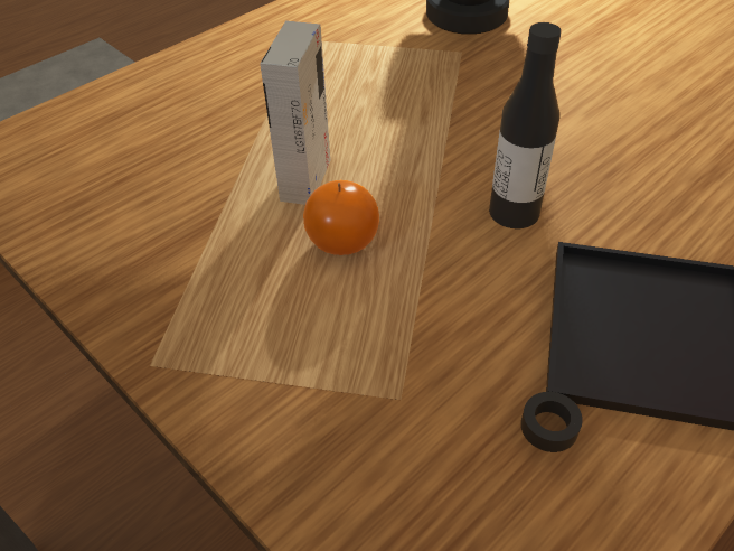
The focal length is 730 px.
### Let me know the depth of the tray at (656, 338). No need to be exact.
73 cm

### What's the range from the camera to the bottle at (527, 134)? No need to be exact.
75 cm

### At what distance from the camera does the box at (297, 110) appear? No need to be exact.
78 cm

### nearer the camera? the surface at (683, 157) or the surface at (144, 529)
the surface at (683, 157)

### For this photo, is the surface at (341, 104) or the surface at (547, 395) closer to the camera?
the surface at (547, 395)

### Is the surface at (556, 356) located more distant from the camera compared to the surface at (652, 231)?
no

